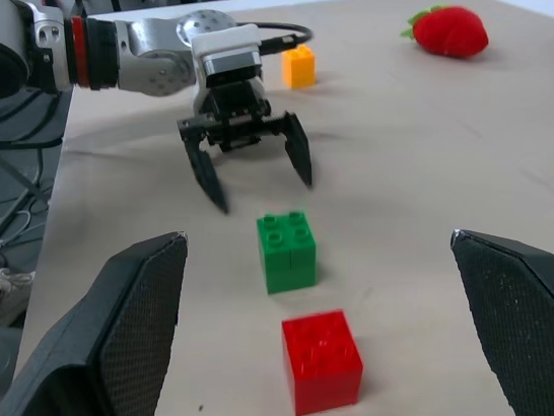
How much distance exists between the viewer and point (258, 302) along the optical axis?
9.26 inches

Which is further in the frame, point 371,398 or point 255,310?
point 255,310

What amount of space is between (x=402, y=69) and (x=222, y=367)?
0.432 metres

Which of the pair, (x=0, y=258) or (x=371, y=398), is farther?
(x=0, y=258)

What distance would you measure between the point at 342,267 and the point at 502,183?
155 mm

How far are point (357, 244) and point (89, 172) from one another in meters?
0.240

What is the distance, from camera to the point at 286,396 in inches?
7.50

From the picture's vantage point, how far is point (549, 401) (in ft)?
0.219

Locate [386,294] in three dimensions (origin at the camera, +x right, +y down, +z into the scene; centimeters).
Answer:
(6.3, 5.0, 23.3)

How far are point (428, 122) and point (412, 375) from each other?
0.271 m

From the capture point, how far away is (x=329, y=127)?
1.287ft

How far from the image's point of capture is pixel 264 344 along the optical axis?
0.213m

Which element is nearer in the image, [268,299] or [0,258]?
[268,299]

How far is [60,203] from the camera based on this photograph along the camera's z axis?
32.0 cm

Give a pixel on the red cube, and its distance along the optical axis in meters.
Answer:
(320, 360), 0.164 meters

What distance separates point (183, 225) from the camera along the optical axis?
0.291 meters

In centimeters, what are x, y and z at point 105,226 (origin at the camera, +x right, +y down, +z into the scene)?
(-12.6, 1.4, 29.6)

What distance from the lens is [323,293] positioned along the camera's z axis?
23.8cm
